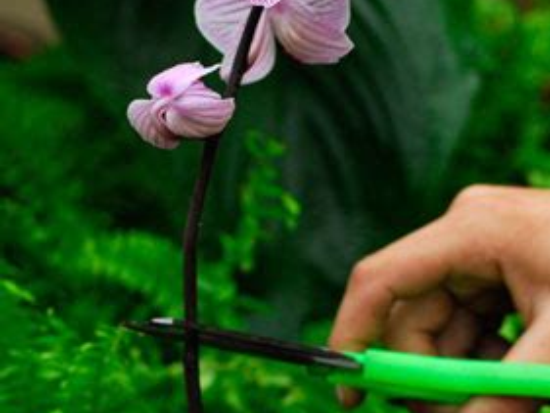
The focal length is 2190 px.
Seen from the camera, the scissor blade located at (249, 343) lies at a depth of 827 millimetres.
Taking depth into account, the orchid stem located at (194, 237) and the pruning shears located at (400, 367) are 117 millimetres apart.
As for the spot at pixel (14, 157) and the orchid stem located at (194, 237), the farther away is the spot at pixel (14, 157).
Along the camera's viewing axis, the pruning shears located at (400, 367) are 868 millimetres out.
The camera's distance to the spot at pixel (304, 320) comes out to 1126 millimetres.
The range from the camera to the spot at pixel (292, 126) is 1169 millimetres.
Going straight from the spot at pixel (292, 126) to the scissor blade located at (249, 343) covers 355 millimetres.
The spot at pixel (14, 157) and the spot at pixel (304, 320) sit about 174 millimetres from each other.
